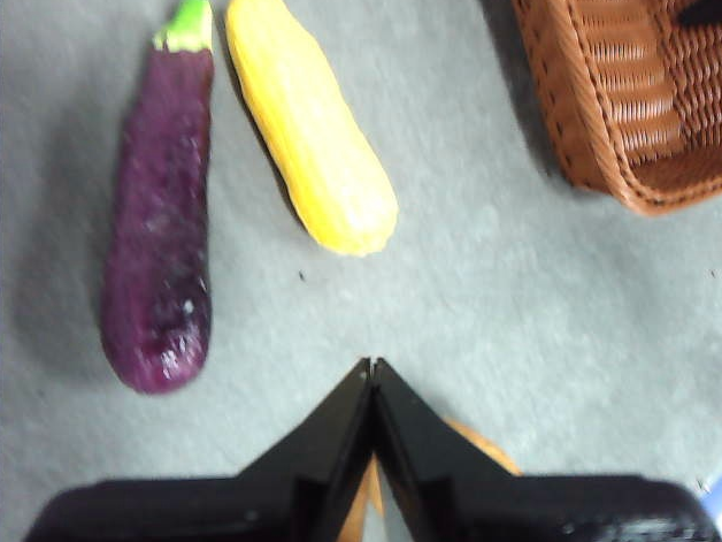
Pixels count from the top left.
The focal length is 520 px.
**Depth to the eggplant at 159,223, please.**
0.206m

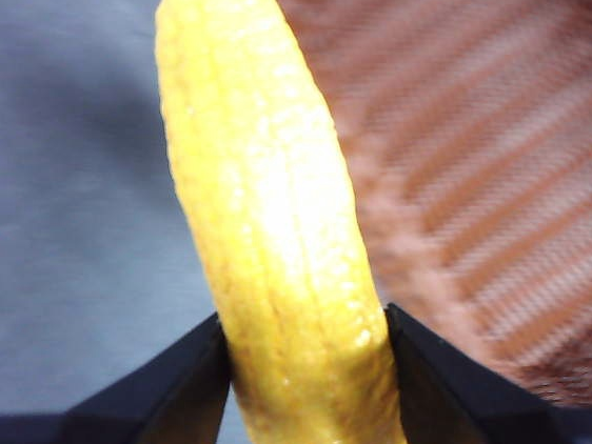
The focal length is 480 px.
**Depth to the corn cob at 281,235, please.**
0.122m

